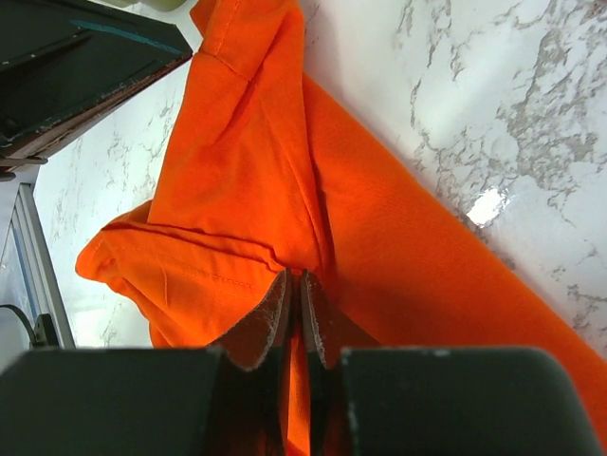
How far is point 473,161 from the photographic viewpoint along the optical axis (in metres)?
0.127

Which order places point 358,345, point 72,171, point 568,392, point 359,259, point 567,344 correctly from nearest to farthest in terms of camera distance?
1. point 568,392
2. point 358,345
3. point 567,344
4. point 359,259
5. point 72,171

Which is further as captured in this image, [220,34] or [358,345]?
[220,34]

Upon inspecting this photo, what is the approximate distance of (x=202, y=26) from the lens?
196 millimetres

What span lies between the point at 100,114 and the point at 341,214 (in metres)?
0.109

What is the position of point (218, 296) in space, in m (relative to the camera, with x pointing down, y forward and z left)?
(0.035, 0.190, 0.043)

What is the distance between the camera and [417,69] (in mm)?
140

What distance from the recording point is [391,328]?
13.4cm

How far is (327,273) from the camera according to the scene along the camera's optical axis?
0.499 ft

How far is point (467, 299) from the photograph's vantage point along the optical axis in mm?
117

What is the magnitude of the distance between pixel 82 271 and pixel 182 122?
154 mm

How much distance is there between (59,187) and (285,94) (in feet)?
1.245

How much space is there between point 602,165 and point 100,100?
17.0 cm

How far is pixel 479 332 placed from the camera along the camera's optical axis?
115 millimetres

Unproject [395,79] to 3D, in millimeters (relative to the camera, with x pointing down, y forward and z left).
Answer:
(-59, 146, -37)

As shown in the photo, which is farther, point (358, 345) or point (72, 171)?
point (72, 171)

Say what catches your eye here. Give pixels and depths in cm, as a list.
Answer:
- orange cloth [237,171]: 17.0 cm

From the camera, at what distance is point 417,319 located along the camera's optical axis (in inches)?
5.00
